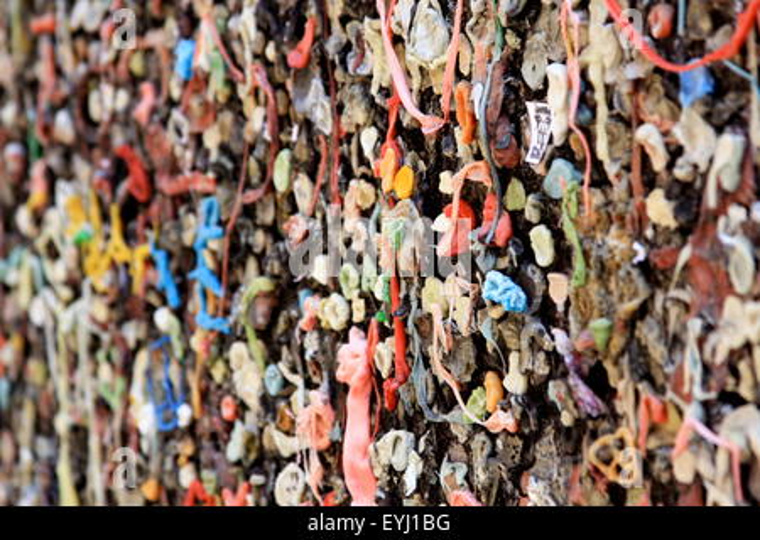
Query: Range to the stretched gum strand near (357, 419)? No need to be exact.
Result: It's about 1.07 m away.
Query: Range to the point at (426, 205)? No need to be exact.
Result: It's about 1.01 m away.
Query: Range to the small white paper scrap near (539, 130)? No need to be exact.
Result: It's about 0.94 m away.
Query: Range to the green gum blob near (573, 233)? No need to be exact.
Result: It's about 0.92 m away.
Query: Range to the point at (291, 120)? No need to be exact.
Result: It's about 1.11 m away.
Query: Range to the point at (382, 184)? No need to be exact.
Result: It's about 1.04 m away.
